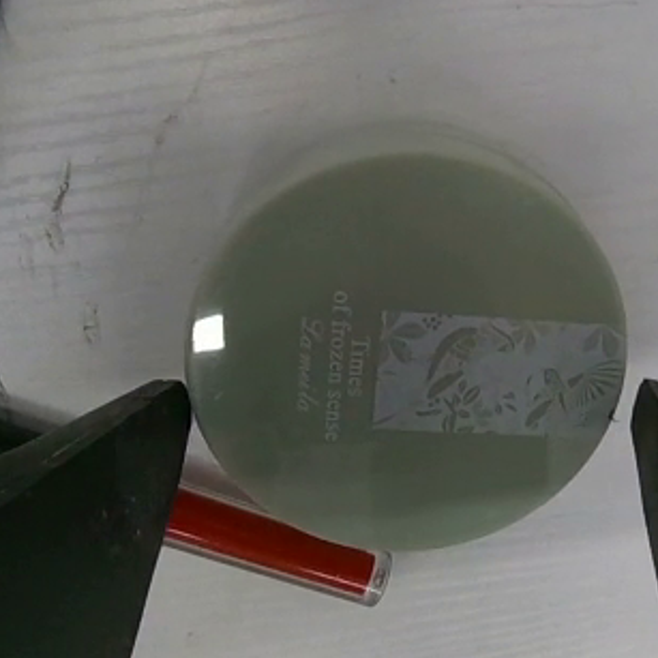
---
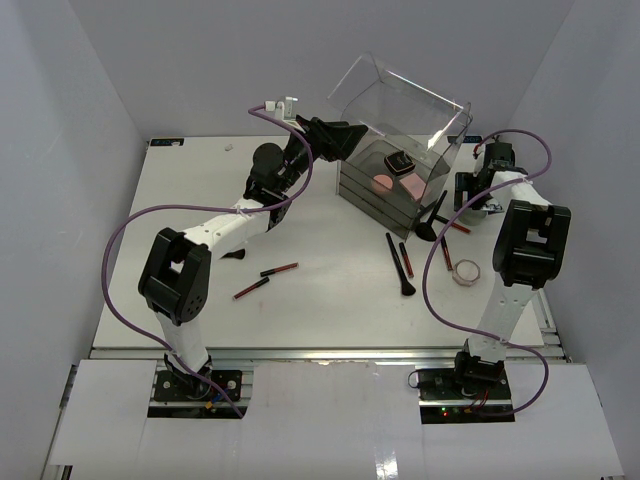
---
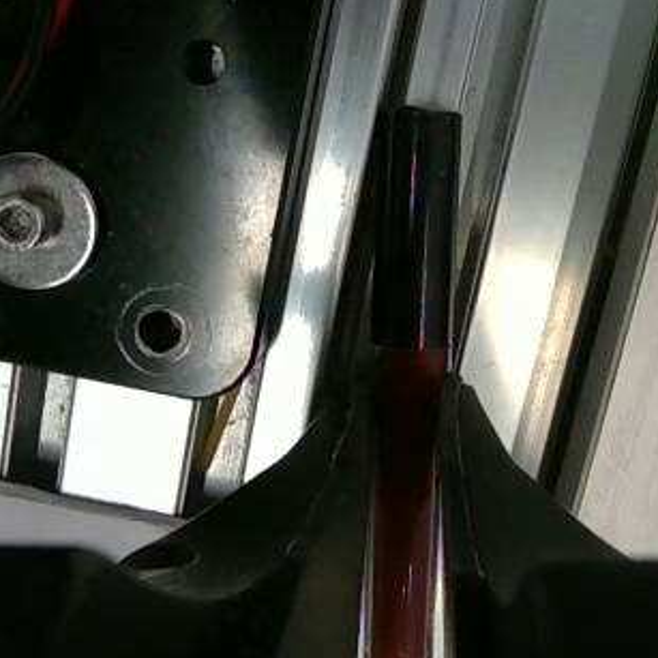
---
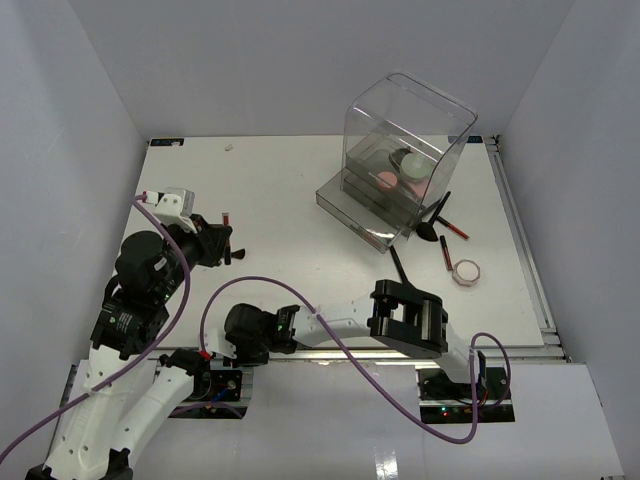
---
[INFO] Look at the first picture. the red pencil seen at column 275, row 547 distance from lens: 176 millimetres
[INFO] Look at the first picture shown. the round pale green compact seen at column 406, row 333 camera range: 135 millimetres
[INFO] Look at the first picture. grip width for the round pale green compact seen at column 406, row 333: 72 millimetres
